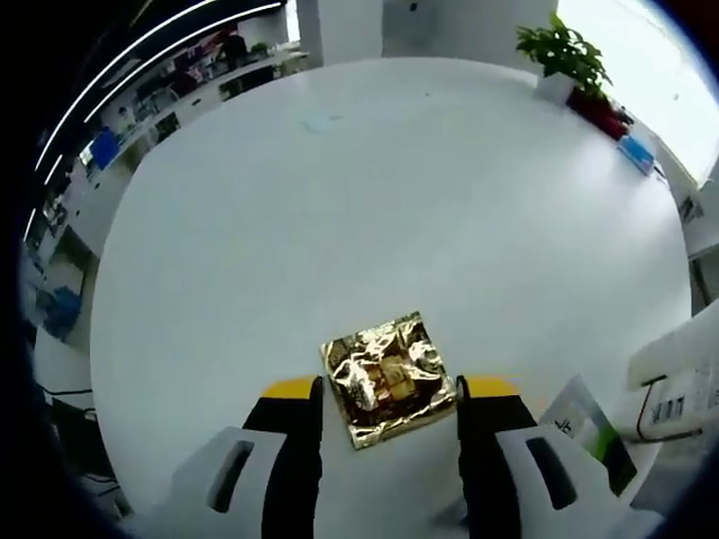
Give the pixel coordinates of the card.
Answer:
[586, 432]

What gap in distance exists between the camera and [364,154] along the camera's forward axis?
22.4cm

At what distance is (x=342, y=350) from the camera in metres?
0.128

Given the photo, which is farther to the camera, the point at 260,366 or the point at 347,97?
the point at 347,97

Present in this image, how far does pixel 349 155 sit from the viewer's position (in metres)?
0.224

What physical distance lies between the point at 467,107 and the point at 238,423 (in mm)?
496

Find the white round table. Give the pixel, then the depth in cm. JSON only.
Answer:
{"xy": [371, 202], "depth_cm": 18.6}

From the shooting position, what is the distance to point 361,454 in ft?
0.327

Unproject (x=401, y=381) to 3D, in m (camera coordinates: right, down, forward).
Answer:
(0.011, 0.056, 0.119)

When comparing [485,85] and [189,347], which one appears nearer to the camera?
[189,347]

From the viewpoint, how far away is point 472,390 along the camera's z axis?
83mm

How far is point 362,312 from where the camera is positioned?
14.0cm

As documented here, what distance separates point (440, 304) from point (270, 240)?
13.4 cm

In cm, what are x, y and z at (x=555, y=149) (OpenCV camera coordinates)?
(27.5, -20.0, 26.0)

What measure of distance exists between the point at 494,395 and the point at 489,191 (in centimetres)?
18.0

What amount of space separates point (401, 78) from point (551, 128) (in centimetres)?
35.5

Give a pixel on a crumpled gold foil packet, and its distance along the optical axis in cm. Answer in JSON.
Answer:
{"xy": [388, 378], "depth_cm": 12.0}

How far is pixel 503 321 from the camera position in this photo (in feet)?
0.441

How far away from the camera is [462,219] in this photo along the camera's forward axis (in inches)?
6.93

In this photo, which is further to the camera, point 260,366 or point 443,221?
point 443,221

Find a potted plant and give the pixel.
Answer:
[562,52]
